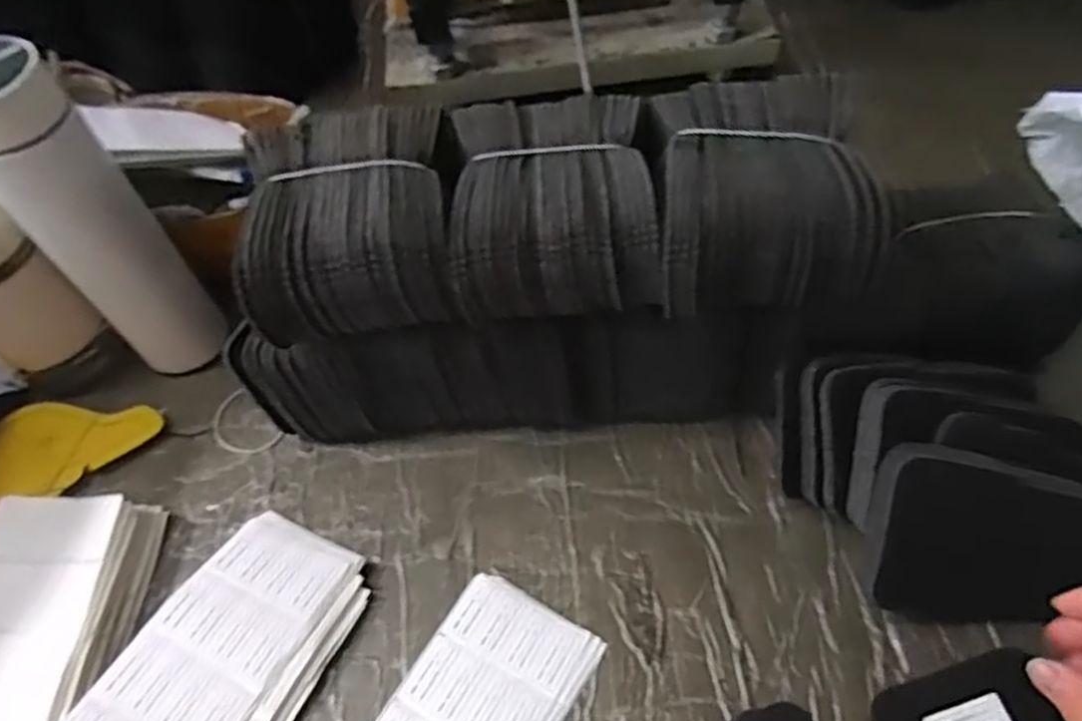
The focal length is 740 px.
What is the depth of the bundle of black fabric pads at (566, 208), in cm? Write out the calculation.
Edges: (563, 99), (562, 317)
Real span ≈ 13.0 cm
Span in pixels = √((563 - 562)² + (317 - 99)²) = 218 px
Distance from the camera = focal length × real span / span in pixels = 740 × 13.0 / 218 = 44.1 cm
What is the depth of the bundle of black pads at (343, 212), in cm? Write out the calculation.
Edges: (343, 111), (343, 337)
Real span ≈ 13.3 cm
Span in pixels = 337 - 111 = 226 px
Distance from the camera = focal length × real span / span in pixels = 740 × 13.3 / 226 = 43.5 cm
